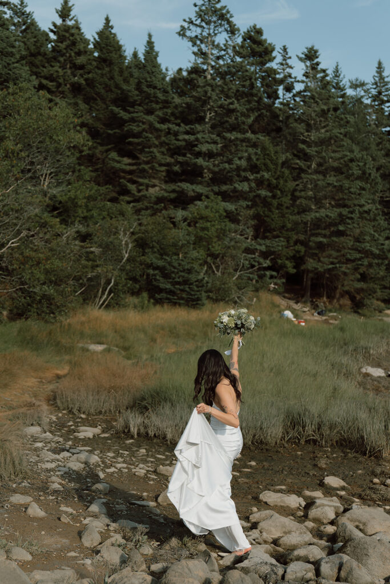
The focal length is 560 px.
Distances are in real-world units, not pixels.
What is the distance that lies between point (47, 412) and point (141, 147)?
24394 millimetres

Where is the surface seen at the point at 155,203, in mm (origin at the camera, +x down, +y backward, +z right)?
(-4964, -31500, -2249)

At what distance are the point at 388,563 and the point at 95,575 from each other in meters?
2.30

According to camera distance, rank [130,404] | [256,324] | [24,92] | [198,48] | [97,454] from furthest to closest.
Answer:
1. [198,48]
2. [24,92]
3. [130,404]
4. [97,454]
5. [256,324]

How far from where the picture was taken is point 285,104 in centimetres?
3794

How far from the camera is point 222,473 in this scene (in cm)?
444

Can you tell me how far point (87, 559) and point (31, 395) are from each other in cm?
653

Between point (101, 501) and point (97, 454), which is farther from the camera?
point (97, 454)

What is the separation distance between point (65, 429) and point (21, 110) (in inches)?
526

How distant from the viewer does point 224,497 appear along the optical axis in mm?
4414

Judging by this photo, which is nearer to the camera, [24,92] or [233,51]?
[24,92]

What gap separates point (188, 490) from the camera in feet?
14.2

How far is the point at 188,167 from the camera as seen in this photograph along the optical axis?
31.4m

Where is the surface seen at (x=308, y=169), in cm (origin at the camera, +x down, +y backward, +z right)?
(-723, -3303, 667)

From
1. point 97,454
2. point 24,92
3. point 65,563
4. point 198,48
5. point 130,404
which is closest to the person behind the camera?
point 65,563

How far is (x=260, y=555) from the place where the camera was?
450cm

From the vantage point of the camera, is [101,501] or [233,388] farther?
[101,501]

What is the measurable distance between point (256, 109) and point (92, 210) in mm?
17789

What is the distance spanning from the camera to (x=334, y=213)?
31.0 m

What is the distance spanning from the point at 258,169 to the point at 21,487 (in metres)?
27.8

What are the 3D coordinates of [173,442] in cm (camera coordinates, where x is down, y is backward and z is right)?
(226, -842, -32)

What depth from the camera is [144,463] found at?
293 inches

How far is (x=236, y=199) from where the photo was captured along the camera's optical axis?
3139 centimetres
